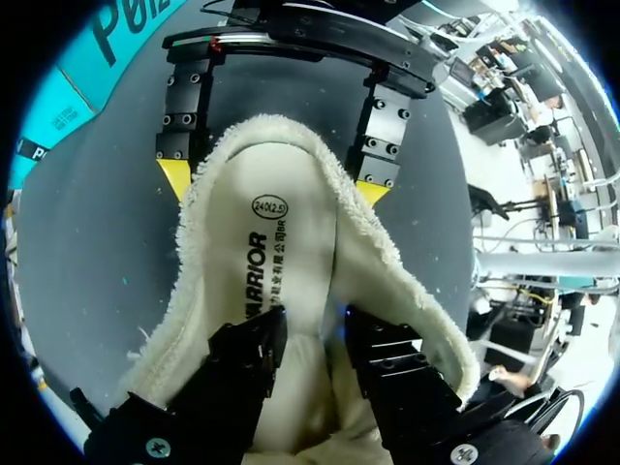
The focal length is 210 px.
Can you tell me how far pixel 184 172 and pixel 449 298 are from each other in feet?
0.729

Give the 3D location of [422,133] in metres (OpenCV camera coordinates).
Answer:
(0.107, -0.105, 0.166)

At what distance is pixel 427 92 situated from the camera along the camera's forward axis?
0.229 ft

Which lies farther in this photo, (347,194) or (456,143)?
(456,143)

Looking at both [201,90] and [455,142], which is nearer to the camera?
[201,90]

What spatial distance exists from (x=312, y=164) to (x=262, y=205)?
1.27 inches

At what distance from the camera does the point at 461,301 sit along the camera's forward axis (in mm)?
164

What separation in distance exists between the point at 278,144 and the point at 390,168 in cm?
5.7

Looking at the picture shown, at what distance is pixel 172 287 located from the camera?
4.11 inches

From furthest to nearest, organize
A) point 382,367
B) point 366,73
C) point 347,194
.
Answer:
point 366,73 > point 347,194 > point 382,367

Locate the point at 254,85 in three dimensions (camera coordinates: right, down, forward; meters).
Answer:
(-0.049, -0.121, 0.124)

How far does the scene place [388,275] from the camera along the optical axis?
8.4 centimetres

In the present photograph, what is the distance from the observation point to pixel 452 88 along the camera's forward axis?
1029 millimetres

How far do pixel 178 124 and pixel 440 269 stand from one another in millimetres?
210

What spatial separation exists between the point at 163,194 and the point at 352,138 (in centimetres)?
14.1

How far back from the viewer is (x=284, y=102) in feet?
0.425

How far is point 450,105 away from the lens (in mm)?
1231

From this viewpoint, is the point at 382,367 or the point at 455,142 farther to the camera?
the point at 455,142

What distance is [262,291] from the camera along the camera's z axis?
10.0cm

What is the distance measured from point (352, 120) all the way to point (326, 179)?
0.085m

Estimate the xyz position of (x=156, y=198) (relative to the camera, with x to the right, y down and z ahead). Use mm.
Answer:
(-105, -26, 103)

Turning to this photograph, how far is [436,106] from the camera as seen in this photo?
182mm

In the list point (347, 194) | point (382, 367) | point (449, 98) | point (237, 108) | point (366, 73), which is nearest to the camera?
point (382, 367)
